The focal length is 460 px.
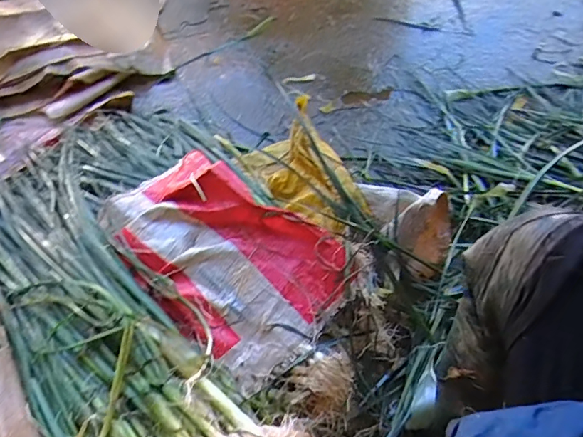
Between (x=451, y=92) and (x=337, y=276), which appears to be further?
(x=451, y=92)

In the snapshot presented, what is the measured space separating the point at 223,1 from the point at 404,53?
0.653 m

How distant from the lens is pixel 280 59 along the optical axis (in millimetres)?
1349

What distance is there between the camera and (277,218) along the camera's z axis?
0.668 m

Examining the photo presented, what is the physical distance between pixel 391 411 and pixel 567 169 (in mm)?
567

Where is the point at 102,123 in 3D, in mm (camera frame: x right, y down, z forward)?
(-443, -223, 1067)

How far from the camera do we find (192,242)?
70.2 centimetres

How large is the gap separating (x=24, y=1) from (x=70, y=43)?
46.6cm

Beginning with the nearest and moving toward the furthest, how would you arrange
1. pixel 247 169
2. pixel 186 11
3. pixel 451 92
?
1. pixel 247 169
2. pixel 451 92
3. pixel 186 11

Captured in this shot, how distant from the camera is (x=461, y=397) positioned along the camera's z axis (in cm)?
56.1

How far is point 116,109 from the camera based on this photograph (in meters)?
1.134

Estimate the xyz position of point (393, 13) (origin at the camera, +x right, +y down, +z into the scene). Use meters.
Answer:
(0.318, -0.641, 1.438)

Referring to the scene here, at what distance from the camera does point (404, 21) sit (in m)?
1.417

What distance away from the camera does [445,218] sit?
0.742 metres

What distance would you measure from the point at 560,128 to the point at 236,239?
0.768 metres

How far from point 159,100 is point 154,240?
67.9 centimetres

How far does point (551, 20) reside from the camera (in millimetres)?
1353

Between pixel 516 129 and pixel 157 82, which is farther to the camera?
pixel 157 82

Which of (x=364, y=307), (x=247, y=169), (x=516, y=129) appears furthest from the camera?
(x=516, y=129)

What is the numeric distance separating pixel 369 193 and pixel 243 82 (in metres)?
0.683

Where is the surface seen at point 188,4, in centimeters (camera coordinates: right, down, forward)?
(-34.1, -70.7, 150.6)

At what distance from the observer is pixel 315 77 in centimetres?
127.0
